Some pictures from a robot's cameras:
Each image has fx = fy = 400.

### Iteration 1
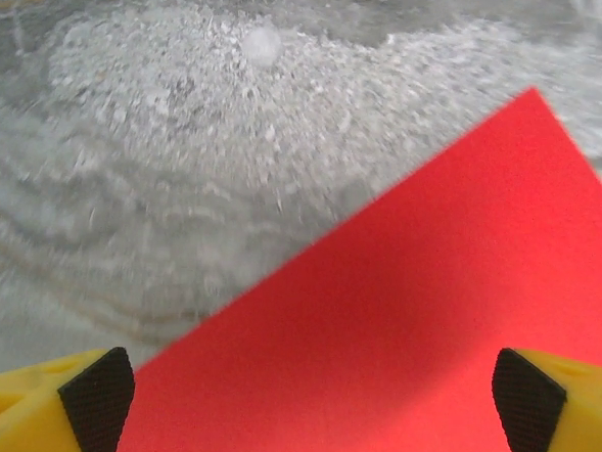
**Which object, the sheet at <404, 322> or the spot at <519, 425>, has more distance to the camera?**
sheet at <404, 322>


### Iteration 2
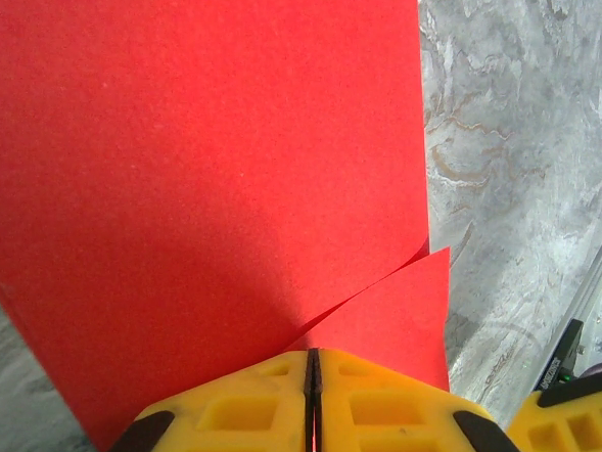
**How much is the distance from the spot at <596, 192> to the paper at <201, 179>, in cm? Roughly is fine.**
42


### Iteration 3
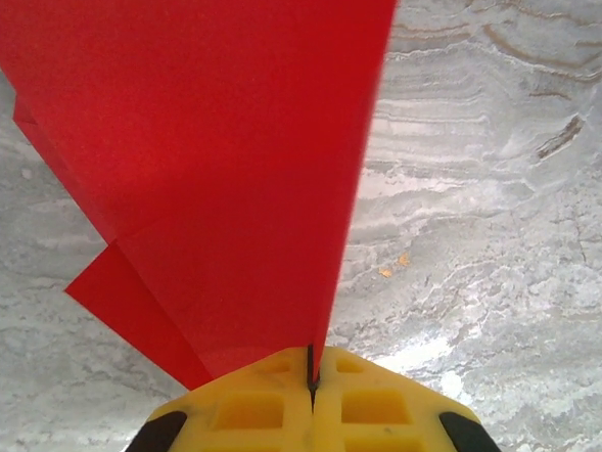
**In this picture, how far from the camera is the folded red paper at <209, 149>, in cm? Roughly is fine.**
10

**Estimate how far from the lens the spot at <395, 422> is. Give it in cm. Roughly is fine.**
7

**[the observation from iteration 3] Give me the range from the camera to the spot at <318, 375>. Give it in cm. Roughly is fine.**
7

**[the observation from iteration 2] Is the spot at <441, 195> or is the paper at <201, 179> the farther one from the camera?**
spot at <441, 195>

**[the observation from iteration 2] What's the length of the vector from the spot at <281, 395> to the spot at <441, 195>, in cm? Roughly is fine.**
9

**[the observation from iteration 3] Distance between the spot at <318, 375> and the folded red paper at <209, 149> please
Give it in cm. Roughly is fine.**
6

